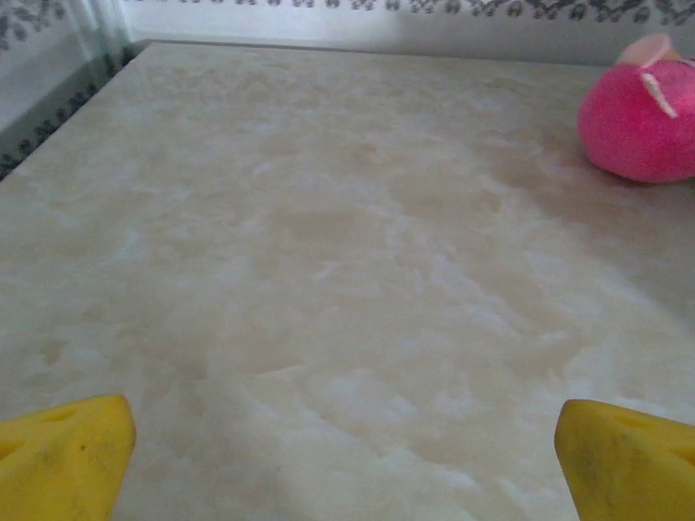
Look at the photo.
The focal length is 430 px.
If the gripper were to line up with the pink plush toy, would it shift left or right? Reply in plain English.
Relative to the end effector, the pink plush toy falls on the right.
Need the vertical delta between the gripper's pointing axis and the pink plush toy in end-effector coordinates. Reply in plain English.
Relative to where the jaws point in the wrist view, the pink plush toy is 4.3 cm up.
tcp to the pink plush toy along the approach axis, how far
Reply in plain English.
Looking down the gripper's axis, the fingertips are behind the pink plush toy by 19.4 cm.
